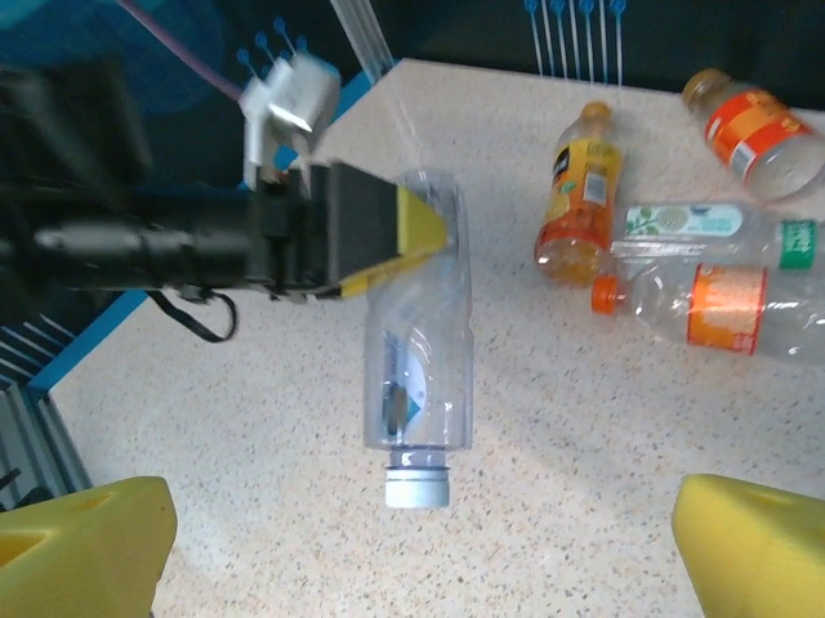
Before grasping the orange juice bottle near (576, 193), should you move the gripper right?
=> yes
Estimate how much forward motion is left before the fingertips draw even with the orange juice bottle near (576, 193). Give it in centimeters.
=> around 35.6 cm
